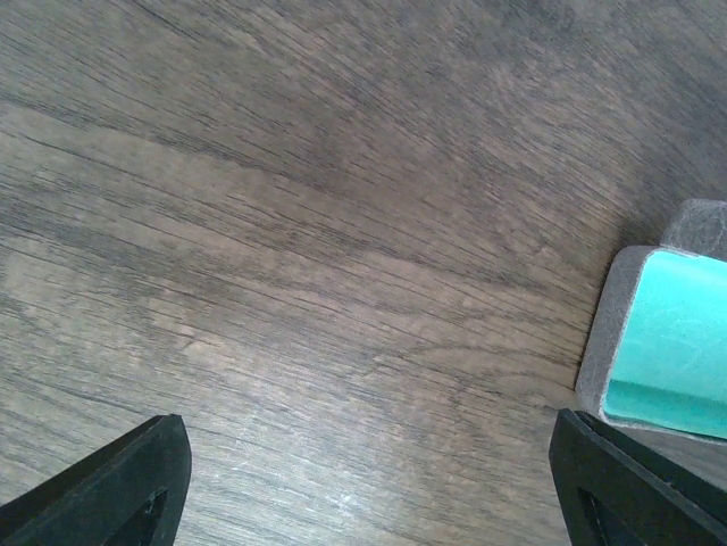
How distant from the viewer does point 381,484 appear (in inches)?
6.39

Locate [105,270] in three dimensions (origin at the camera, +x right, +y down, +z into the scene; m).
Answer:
(-0.079, -0.002, 0.133)

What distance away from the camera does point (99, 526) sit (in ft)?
0.214

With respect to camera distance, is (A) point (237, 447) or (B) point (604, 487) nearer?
(B) point (604, 487)

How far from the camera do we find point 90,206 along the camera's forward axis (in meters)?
0.130

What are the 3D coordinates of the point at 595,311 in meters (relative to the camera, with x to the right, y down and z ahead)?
(0.088, 0.013, 0.172)

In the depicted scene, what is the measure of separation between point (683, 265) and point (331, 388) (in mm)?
143

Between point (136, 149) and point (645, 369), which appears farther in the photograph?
point (645, 369)

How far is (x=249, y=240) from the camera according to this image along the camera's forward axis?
0.141m

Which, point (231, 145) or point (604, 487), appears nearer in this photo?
point (604, 487)

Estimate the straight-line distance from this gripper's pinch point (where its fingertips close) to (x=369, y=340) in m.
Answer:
0.060

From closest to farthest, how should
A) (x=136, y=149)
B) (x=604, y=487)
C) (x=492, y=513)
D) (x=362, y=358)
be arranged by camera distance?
(x=604, y=487) < (x=136, y=149) < (x=362, y=358) < (x=492, y=513)

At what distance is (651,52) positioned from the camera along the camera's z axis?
161mm

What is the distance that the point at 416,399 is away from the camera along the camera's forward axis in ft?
0.527

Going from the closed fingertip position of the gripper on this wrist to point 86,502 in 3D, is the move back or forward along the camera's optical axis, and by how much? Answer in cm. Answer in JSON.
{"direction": "back", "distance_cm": 3.3}

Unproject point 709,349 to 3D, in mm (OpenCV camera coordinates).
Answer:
(143, 30, 184)

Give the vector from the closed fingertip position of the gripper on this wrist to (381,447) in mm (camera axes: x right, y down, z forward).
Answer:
(4, 27, 65)

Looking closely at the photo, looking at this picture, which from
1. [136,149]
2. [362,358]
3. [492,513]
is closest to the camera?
[136,149]

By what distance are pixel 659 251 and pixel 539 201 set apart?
4.6cm

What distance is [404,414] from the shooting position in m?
0.161

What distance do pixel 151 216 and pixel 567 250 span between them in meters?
0.144

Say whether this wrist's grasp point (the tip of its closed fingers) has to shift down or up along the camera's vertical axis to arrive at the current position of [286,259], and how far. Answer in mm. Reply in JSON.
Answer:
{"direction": "up", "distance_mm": 40}

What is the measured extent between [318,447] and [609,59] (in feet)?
0.567

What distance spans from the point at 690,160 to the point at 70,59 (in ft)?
0.706

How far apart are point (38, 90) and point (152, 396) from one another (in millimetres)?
95

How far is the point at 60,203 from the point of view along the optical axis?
12.8cm

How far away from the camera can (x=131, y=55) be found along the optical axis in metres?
0.127
